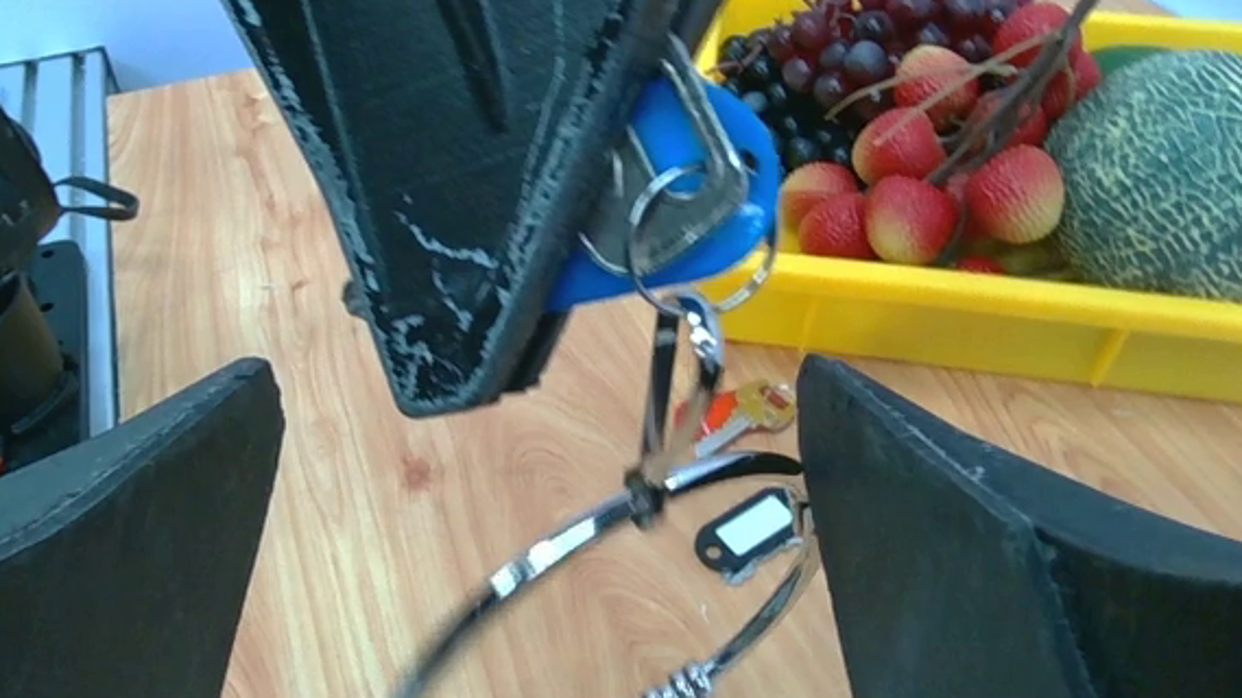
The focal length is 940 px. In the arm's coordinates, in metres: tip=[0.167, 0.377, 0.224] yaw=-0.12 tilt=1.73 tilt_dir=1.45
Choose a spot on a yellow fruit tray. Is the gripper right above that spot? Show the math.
Yellow fruit tray: pixel (1153, 356)
Spot straight below the gripper: (503, 384)
Error right in the picture: about 0.259 m
Error up in the picture: about 0.167 m
Picture right, in the arm's axes = (cos(yaw), sin(yaw)) = (cos(-0.12), sin(-0.12)) = (0.993, -0.120)
Picture up, in the arm's axes = (-sin(yaw), cos(yaw)) = (0.120, 0.993)
Move = error right * picture right + error up * picture up = 0.259 * (0.993, -0.120) + 0.167 * (0.120, 0.993) = (0.277, 0.135) m
Goal = tip + move = (0.167, 0.377) + (0.277, 0.135) = (0.444, 0.512) m
Length of the move = sqrt(0.277^2 + 0.135^2) = 0.308 m
Lined up (within 0.02 m)? 0.308 >= 0.02, so no
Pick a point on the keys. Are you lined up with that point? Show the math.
Keys: pixel (697, 188)
Spot straight below the gripper: (503, 384)
Error right in the picture: about 0.024 m
Error up in the picture: about -0.021 m (as if seen from straight overhead; perspective puts the point's pixel above the landing spot)
Picture right, in the arm's axes = (cos(yaw), sin(yaw)) = (cos(-0.12), sin(-0.12)) = (0.993, -0.120)
Picture up, in the arm's axes = (-sin(yaw), cos(yaw)) = (0.120, 0.993)
Move = error right * picture right + error up * picture up = 0.024 * (0.993, -0.120) + (-0.021) * (0.120, 0.993) = (0.021, -0.024) m
Goal = tip + move = (0.167, 0.377) + (0.021, -0.024) = (0.188, 0.353) m
Length of the move = sqrt(0.021^2 + (-0.024)^2) = 0.032 m
Lined up (within 0.02 m)? 0.032 >= 0.02, so no
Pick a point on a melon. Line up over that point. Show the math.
Melon: pixel (1240, 179)
Spot straight below the gripper: (503, 384)
Error right in the picture: about 0.270 m
Error up in the picture: about 0.187 m
Picture right, in the arm's axes = (cos(yaw), sin(yaw)) = (cos(-0.12), sin(-0.12)) = (0.993, -0.120)
Picture up, in the arm's axes = (-sin(yaw), cos(yaw)) = (0.120, 0.993)
Move = error right * picture right + error up * picture up = 0.270 * (0.993, -0.120) + 0.187 * (0.120, 0.993) = (0.291, 0.153) m
Goal = tip + move = (0.167, 0.377) + (0.291, 0.153) = (0.458, 0.530) m
Length of the move = sqrt(0.291^2 + 0.153^2) = 0.329 m
Already lined up (within 0.02 m)? 0.329 >= 0.02, so no
